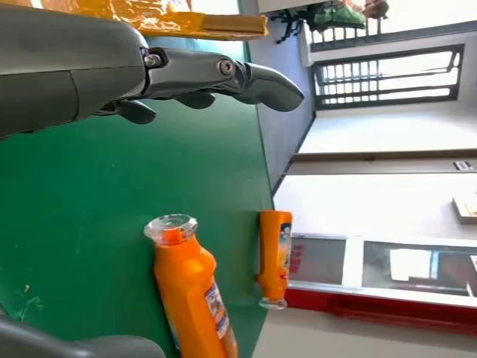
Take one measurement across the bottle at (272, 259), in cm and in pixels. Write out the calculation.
Physical size ≈ 5.8 cm
Edges: (260, 259), (288, 260)
Size in the image = √((288 - 260)² + (260 - 259)²) = 28 px
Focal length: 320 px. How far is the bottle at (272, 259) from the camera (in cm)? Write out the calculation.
Depth = focal length · physical size / size in the image = 320 · 5.8 / 28 = 66.3 cm
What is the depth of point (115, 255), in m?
0.357
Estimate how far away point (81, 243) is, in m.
0.319
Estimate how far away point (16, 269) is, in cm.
26.2
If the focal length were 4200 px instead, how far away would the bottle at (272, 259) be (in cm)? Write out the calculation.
Depth = focal length · physical size / size in the image = 4200 · 5.8 / 28 = 870.0 cm
